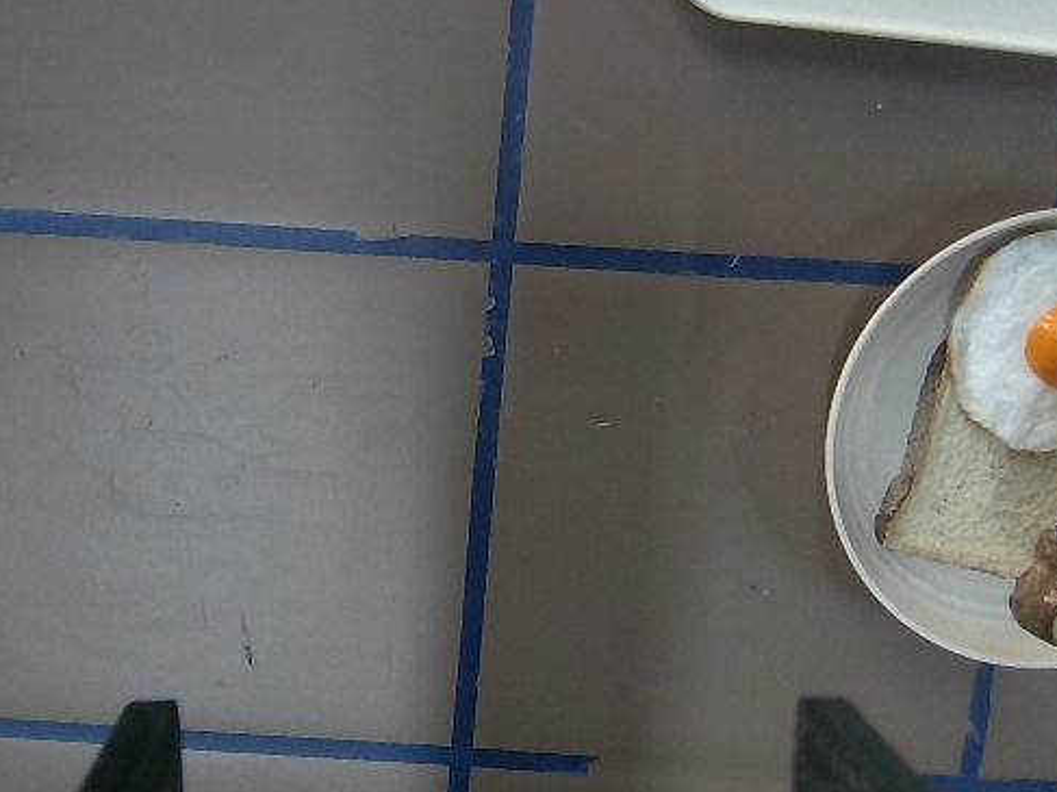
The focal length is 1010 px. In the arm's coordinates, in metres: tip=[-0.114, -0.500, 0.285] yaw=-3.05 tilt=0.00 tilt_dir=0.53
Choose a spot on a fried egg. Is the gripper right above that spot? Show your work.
Fried egg: at (1019, 328)
Spot straight below the gripper: (436, 419)
Offset right in the image ≈ 0.237 m
Offset up in the image ≈ 0.036 m
Image right, in the arm's axes = (cos(yaw), sin(yaw)) = (cos(-3.05), sin(-3.05)) = (-0.996, -0.091)
Image up, in the arm's axes = (-sin(yaw), cos(yaw)) = (0.091, -0.996)
Move = offset right × image right + offset up × image up = 0.237 × (-0.996, -0.091) + 0.036 × (0.091, -0.996) = (-0.233, -0.057) m
Target = tip + move = (-0.114, -0.500) + (-0.233, -0.057) = (-0.347, -0.557) m
Length of the move = √((-0.233)² + (-0.057)²) = 0.240 m
Lined up (within 0.02 m)? 0.240 ≥ 0.02, so no
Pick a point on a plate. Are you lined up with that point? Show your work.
Plate: at (947, 604)
Spot straight below the gripper: (436, 419)
Offset right in the image ≈ 0.223 m
Offset up in the image ≈ -0.087 m
Image right, in the arm's axes = (cos(yaw), sin(yaw)) = (cos(-3.05), sin(-3.05)) = (-0.996, -0.091)
Image up, in the arm's axes = (-sin(yaw), cos(yaw)) = (0.091, -0.996)
Move = offset right × image right + offset up × image up = 0.223 × (-0.996, -0.091) + (-0.087) × (0.091, -0.996) = (-0.230, 0.066) m
Target = tip + move = (-0.114, -0.500) + (-0.230, 0.066) = (-0.344, -0.434) m
Length of the move = √((-0.230)² + 0.066²) = 0.239 m
Lined up (within 0.02 m)? 0.239 ≥ 0.02, so no
